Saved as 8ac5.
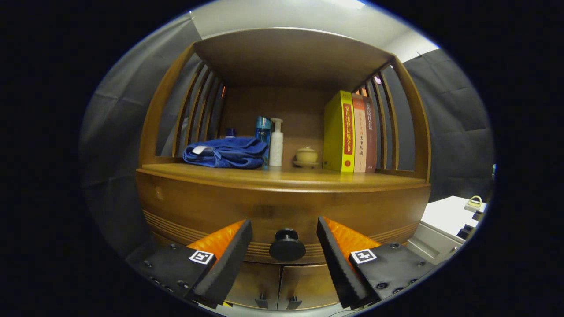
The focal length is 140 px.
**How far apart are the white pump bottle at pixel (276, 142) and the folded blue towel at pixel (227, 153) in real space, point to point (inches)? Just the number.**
9.5

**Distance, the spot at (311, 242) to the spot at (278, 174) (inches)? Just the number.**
5.3

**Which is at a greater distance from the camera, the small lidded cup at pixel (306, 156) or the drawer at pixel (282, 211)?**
small lidded cup

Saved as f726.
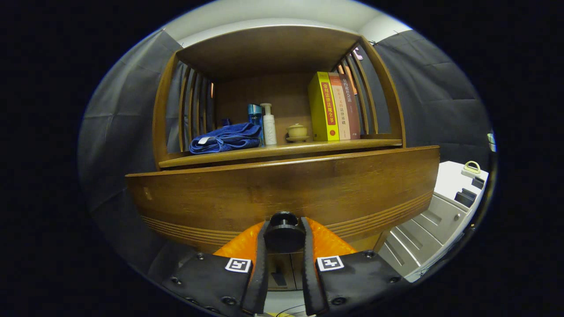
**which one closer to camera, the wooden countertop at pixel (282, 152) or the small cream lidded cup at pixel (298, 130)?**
wooden countertop

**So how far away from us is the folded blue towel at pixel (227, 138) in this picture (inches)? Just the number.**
12.9

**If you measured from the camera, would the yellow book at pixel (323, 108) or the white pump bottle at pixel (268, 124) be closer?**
yellow book

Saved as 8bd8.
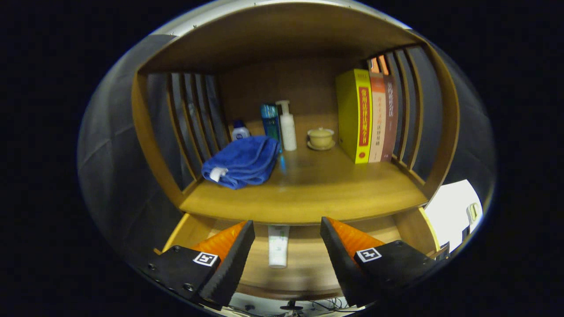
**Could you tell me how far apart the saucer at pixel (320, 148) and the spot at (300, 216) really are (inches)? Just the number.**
11.1

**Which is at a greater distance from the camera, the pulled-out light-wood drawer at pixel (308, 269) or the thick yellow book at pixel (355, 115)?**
thick yellow book

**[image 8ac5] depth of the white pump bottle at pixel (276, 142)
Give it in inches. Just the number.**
19.4

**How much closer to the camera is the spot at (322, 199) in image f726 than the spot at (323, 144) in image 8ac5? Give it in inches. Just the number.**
14.9

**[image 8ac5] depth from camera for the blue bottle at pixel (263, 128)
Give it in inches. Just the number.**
18.4

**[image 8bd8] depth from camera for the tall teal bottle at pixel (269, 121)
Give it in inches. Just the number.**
16.8

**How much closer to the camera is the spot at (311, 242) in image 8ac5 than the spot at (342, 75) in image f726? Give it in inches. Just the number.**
8.7

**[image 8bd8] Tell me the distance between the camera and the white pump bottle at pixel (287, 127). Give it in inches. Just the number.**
17.8

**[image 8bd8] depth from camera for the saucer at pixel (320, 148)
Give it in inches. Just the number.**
17.7

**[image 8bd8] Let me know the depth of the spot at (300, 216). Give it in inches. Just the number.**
9.1

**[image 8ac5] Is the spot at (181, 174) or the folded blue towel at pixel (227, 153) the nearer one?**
spot at (181, 174)

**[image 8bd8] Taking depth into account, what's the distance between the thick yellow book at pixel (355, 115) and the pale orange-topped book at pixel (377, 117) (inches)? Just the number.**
2.3

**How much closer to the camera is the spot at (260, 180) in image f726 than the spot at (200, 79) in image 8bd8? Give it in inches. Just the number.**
6.8

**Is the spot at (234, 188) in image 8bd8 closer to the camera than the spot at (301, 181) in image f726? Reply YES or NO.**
NO

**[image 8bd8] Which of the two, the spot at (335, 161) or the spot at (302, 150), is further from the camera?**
spot at (302, 150)

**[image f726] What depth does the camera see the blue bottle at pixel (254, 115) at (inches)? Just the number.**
19.9

